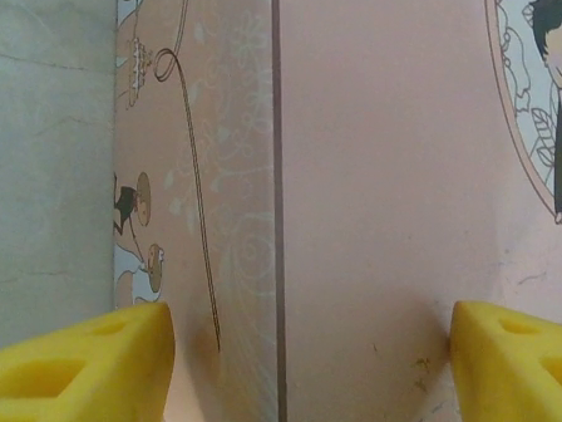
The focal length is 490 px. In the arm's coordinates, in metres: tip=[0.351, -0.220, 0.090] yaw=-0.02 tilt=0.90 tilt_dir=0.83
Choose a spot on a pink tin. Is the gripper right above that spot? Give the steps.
Pink tin: pixel (414, 155)
Going straight down, the gripper lands at: (310, 330)
Offset right in the image: about 0.017 m
Offset up in the image: about 0.034 m
Image right, in the arm's axes = (cos(yaw), sin(yaw)) = (cos(-0.02), sin(-0.02)) = (1.000, -0.020)
Image up, in the arm's axes = (-sin(yaw), cos(yaw)) = (0.020, 1.000)
Move = offset right * image right + offset up * image up = 0.017 * (1.000, -0.020) + 0.034 * (0.020, 1.000) = (0.018, 0.034) m
Target = tip + move = (0.351, -0.220) + (0.018, 0.034) = (0.369, -0.186) m
Distance to move = sqrt(0.018^2 + 0.034^2) = 0.038 m
Lined up (within 0.02 m)? 0.038 >= 0.02, so no
